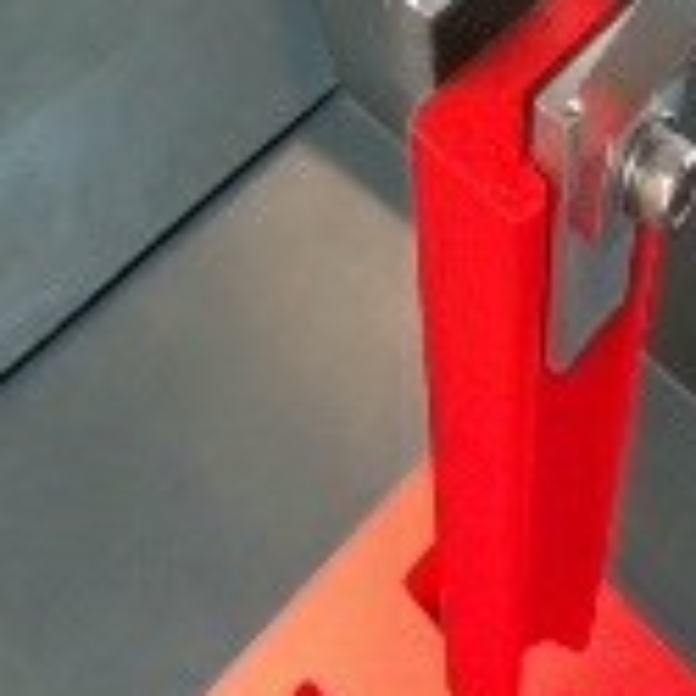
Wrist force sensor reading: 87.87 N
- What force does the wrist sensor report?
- The wrist sensor reports a force of 87.87 N.
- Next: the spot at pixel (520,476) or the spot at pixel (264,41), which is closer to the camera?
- The spot at pixel (520,476)
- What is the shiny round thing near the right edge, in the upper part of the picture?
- It looks like a metal bolt.
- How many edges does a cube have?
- A cube has 12 edges.
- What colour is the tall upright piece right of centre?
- The tall upright piece is bright red.
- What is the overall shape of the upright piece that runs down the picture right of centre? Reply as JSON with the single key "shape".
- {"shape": "long and narrow"}
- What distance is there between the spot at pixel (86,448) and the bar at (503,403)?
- 15.2 in
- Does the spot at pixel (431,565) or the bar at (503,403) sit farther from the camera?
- The spot at pixel (431,565)
